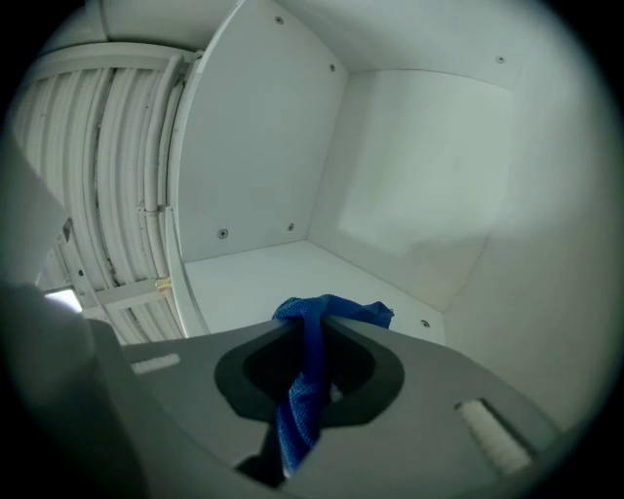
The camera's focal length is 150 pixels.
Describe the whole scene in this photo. A grey gripper holds a piece of blue fabric in front of an empty, white box-like compartment with screws in its panels. To the left, outside the compartment, there is a pale ribbed surface with pipes running along it. The view is round and dark at the corners, as with a fisheye lens.
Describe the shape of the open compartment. It is box-shaped, with flat panels meeting at corners.
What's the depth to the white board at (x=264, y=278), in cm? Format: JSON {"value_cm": 18.9}
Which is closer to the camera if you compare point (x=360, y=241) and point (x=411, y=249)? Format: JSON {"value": "point (x=411, y=249)"}
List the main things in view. A grey and black gripper, a blue cloth, a white compartment with screws, and a ribbed surface with pipes are in view.
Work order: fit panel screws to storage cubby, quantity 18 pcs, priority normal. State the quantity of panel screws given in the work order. 18 pcs
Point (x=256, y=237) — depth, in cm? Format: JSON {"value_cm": 22.6}
